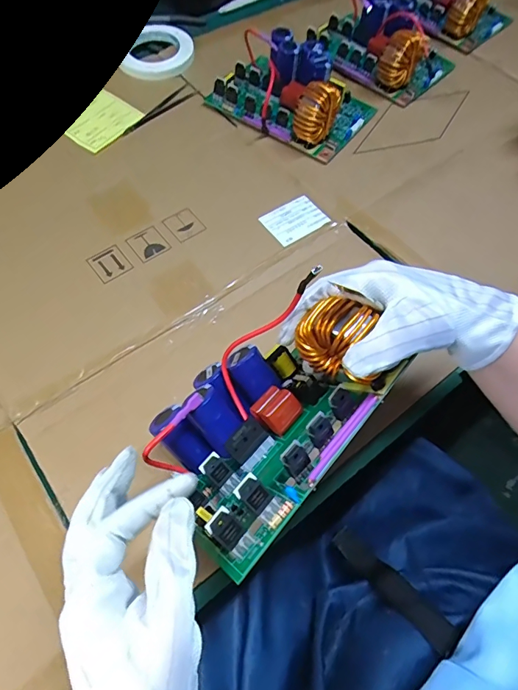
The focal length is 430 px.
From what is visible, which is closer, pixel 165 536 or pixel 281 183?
pixel 165 536

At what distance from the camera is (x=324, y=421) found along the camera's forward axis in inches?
10.30

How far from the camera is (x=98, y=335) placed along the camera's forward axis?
0.415m

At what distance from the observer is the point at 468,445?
1.039m

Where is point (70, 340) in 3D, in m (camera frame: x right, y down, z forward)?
(-0.182, -0.005, 0.414)

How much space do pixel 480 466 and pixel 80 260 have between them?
39.74 inches

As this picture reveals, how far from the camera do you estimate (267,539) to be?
24.2cm

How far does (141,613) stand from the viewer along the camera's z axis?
0.678 feet

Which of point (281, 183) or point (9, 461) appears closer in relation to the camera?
point (9, 461)

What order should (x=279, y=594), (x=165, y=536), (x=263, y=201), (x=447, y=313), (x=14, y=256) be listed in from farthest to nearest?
(x=263, y=201) > (x=14, y=256) > (x=279, y=594) > (x=447, y=313) > (x=165, y=536)

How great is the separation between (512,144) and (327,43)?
0.300m

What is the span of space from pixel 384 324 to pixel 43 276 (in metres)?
0.355

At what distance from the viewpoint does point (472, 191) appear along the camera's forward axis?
548mm

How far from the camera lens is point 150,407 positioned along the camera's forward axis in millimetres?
389

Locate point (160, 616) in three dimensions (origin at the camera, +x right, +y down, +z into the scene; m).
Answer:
(-0.047, 0.129, 0.204)

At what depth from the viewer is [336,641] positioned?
0.389 meters

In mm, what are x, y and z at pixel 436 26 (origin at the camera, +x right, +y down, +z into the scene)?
(278, -498, 672)

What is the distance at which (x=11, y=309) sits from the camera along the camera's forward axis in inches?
16.81

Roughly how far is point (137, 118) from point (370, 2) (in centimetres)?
37.3

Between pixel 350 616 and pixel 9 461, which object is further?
pixel 350 616

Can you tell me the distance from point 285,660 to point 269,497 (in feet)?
0.668

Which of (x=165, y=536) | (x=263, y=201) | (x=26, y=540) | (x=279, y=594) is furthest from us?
(x=263, y=201)

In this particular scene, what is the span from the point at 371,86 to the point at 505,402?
0.489 m
